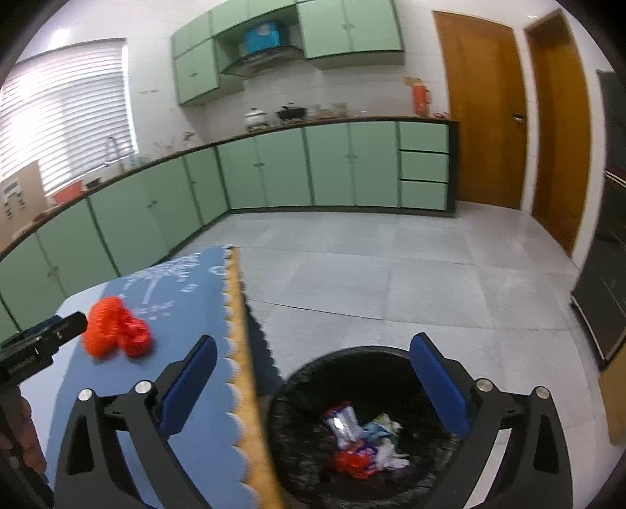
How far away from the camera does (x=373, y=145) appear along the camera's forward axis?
1592 mm

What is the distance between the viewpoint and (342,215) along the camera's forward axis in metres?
1.93

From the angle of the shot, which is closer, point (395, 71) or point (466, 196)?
point (395, 71)

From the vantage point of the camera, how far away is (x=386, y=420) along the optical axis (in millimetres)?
475

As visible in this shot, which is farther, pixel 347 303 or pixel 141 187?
pixel 141 187

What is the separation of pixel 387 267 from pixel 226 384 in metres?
1.13

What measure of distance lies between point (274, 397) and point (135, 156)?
94.23 inches

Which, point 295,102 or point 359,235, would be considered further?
point 295,102

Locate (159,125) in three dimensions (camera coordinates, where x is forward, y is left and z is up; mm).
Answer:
(1798, 1605, 1470)

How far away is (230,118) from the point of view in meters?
2.33

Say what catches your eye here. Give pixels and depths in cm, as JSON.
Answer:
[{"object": "bin", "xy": [297, 392], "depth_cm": 41.9}]

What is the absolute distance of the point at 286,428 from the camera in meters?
0.35

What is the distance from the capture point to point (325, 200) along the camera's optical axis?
197.6cm

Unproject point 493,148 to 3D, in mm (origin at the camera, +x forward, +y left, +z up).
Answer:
(1597, -1728, 1127)

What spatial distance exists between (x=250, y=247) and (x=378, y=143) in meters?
1.21

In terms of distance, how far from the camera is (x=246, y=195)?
2213 millimetres

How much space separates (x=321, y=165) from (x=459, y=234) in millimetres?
1182

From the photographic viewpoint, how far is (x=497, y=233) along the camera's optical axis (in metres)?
1.40
